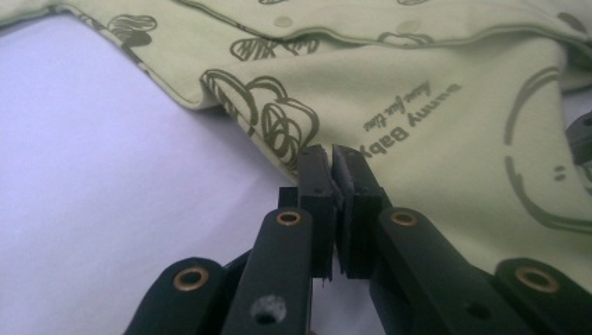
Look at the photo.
Q1. In terms of distance to the camera, which is greater: the point at x=393, y=295 or the green fabric located at x=420, y=105?
A1. green fabric located at x=420, y=105

Q2. Does the point at x=555, y=169 appear closer to the camera than the point at x=571, y=77 in this picture? Return a boolean.
A2. True

Q3. Which one is farther, camera-wise: the point at x=92, y=98 or the point at x=464, y=183?
A3. point at x=92, y=98

